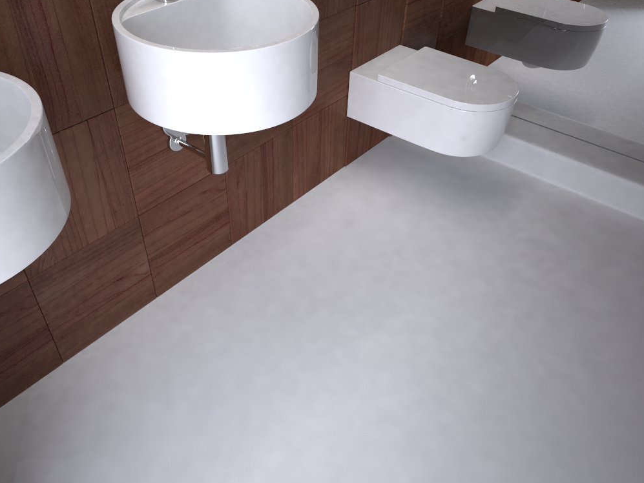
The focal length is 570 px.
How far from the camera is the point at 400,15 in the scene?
2.13m

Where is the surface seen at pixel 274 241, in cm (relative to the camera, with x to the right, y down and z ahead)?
(-16, 0, 195)

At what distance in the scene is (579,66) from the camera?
213 cm

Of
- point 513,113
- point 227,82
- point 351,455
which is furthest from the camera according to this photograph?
point 513,113

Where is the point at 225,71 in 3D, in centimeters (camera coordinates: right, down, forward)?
(-18, -31, 104)

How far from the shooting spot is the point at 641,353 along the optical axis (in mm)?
1638

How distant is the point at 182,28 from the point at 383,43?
1.04m

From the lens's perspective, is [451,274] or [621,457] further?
[451,274]

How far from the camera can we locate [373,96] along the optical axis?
79.3 inches

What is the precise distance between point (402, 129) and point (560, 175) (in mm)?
696

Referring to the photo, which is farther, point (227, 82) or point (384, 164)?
point (384, 164)

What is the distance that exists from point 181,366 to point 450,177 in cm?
129

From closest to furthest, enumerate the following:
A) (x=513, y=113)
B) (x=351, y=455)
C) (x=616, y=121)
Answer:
(x=351, y=455), (x=616, y=121), (x=513, y=113)

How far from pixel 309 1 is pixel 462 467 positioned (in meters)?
1.12

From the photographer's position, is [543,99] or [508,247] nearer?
[508,247]

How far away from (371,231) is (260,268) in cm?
42

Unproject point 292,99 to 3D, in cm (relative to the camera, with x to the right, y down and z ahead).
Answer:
(-6, -28, 115)

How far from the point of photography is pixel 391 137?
8.17 feet

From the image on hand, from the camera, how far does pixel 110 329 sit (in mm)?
1632

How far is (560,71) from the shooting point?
2187 millimetres

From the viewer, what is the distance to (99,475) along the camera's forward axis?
1.32 m

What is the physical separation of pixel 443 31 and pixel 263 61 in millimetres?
1593

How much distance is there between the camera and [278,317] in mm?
1695
